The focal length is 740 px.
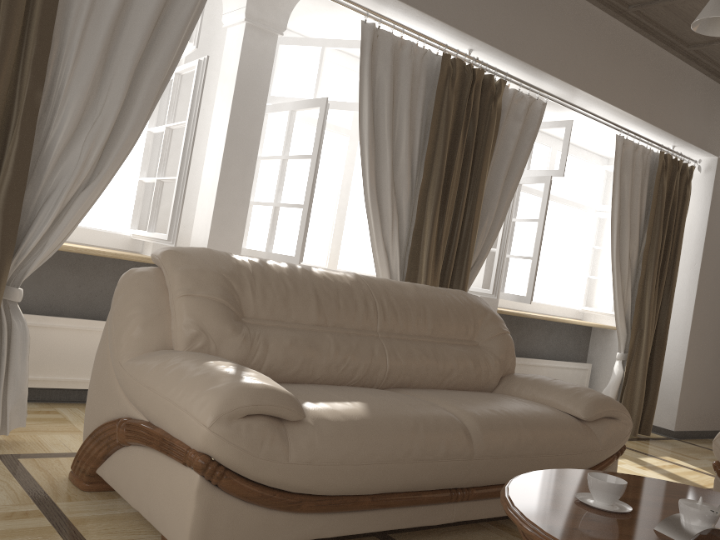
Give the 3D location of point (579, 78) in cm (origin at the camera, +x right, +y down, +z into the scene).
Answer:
(141, -123, 472)

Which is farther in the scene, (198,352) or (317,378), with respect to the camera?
(317,378)

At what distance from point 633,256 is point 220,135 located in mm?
3387

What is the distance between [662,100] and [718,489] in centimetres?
313

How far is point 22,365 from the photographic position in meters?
2.96

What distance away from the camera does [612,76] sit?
16.2 feet

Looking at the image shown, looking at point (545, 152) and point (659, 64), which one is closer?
point (659, 64)

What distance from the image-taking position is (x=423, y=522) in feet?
8.36

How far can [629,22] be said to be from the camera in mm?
4900

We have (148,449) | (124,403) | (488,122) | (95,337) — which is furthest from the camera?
(488,122)

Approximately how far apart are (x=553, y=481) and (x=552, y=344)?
424 centimetres

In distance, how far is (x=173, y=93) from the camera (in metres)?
3.75

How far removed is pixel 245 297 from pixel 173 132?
166cm

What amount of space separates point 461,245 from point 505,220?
728 millimetres

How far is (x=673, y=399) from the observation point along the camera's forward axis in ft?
19.6

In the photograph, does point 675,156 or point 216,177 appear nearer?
point 216,177

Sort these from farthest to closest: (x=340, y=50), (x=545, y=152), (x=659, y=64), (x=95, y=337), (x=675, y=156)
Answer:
(x=545, y=152)
(x=675, y=156)
(x=659, y=64)
(x=340, y=50)
(x=95, y=337)

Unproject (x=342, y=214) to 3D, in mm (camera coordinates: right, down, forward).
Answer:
(-116, -369, 4919)

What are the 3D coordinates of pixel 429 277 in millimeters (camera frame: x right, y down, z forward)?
(389, 44, 4102)

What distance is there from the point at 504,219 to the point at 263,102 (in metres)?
1.89

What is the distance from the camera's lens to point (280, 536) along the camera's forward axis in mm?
2181

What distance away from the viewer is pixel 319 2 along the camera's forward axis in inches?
156

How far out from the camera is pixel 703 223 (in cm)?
596
